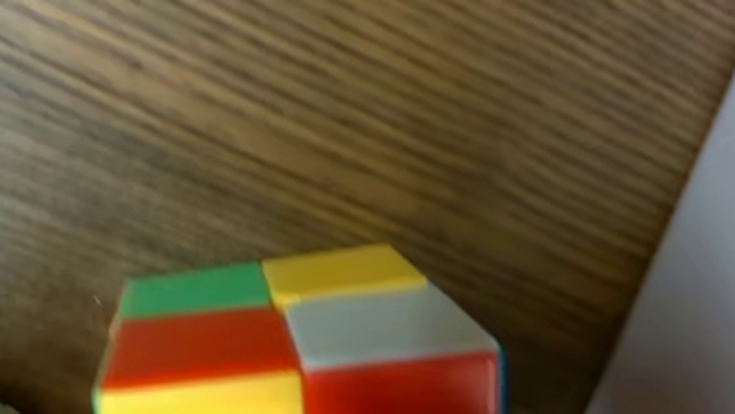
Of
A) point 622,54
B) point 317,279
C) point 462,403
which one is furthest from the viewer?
point 622,54

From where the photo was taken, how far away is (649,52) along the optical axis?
0.14 meters

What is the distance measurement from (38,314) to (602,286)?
10.8 centimetres

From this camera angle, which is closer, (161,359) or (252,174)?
(161,359)

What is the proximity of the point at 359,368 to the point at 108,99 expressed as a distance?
68mm

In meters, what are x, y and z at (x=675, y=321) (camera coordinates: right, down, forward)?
(0.055, 0.021, 0.138)

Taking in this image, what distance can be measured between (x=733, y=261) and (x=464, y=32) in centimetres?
6.0

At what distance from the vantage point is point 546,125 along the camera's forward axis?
139mm

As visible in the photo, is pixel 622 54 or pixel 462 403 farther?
pixel 622 54

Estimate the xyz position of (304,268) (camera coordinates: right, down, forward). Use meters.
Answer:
(-0.011, 0.011, 0.125)

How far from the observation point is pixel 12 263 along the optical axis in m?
0.12

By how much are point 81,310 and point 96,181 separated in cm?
2.4

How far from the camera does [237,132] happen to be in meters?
0.13

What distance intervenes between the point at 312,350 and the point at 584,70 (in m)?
0.08

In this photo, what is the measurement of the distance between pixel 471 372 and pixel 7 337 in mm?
86

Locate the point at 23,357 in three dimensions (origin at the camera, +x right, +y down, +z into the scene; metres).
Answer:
(-0.064, 0.028, 0.125)

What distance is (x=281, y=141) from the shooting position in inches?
5.08

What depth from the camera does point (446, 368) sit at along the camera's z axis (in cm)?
8.7

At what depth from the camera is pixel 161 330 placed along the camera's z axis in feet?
0.33

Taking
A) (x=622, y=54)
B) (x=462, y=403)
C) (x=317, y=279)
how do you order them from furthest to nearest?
1. (x=622, y=54)
2. (x=317, y=279)
3. (x=462, y=403)

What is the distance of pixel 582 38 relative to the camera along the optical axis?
0.452ft

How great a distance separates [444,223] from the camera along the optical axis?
138mm

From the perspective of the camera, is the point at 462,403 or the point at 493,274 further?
the point at 493,274
